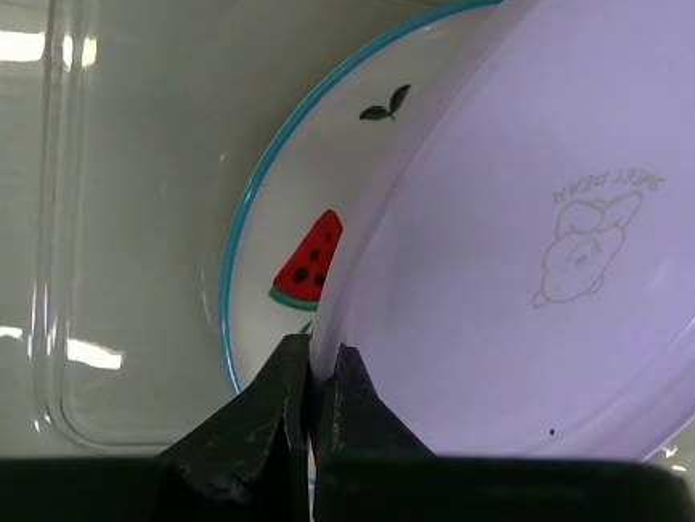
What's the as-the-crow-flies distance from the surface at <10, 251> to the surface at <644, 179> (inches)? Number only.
7.5

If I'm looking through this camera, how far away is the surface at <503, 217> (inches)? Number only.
6.2

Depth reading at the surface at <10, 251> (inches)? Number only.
7.8

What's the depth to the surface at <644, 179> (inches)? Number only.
7.0

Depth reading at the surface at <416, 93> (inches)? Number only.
8.7

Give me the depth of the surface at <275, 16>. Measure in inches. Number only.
7.8

